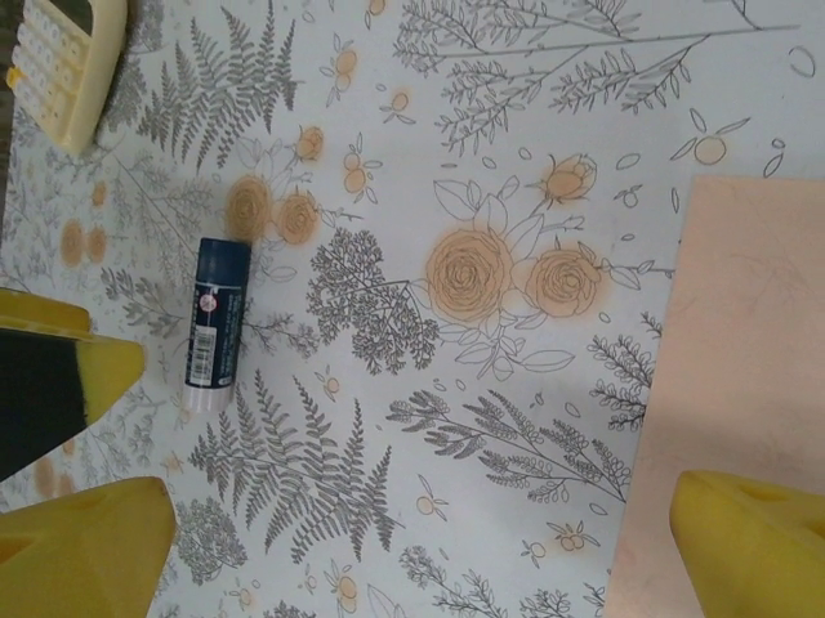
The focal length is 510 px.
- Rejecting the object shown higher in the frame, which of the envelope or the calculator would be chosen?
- the envelope
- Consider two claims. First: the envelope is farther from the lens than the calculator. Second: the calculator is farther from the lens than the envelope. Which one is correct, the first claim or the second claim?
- the second claim
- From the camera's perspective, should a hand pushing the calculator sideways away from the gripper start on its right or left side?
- right
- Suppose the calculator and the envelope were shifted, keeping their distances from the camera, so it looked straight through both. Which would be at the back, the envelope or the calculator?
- the calculator
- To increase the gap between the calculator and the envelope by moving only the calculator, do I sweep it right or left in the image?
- left
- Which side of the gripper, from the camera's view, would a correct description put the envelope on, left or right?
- right
